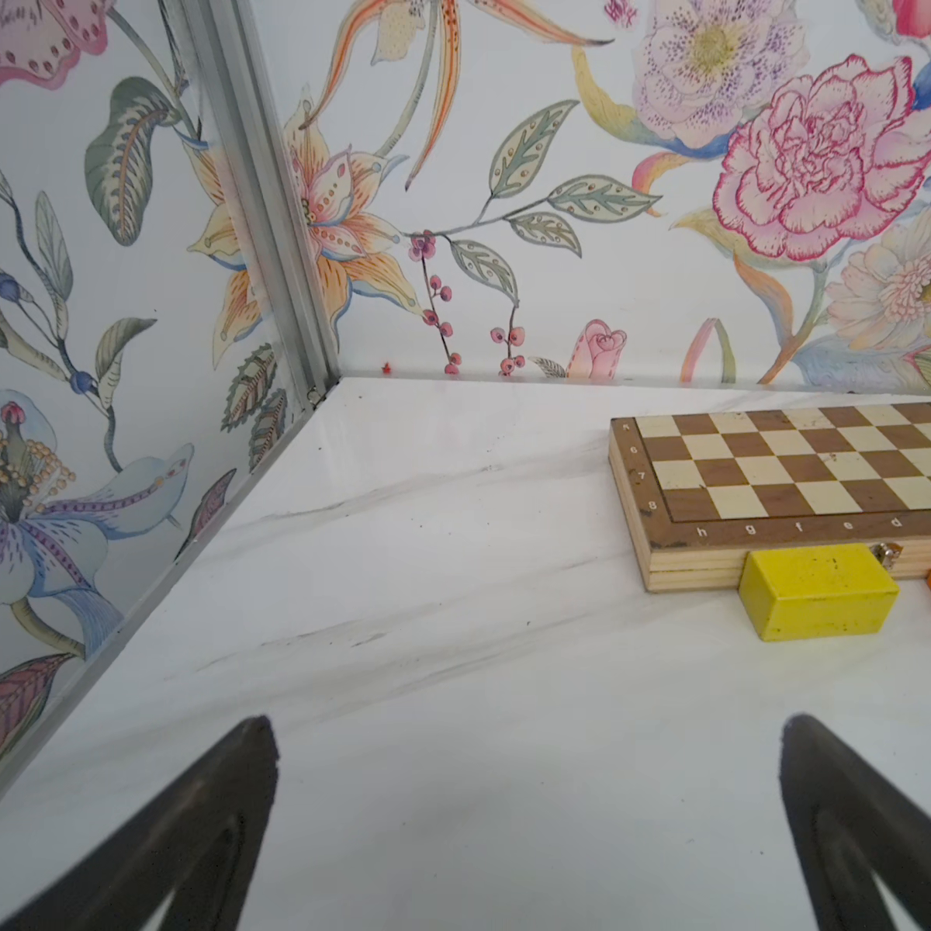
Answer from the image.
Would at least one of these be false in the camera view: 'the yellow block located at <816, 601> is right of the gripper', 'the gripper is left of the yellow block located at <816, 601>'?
no
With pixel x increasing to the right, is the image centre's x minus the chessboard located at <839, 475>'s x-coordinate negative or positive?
negative
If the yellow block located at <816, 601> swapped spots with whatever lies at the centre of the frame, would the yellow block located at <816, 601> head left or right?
left
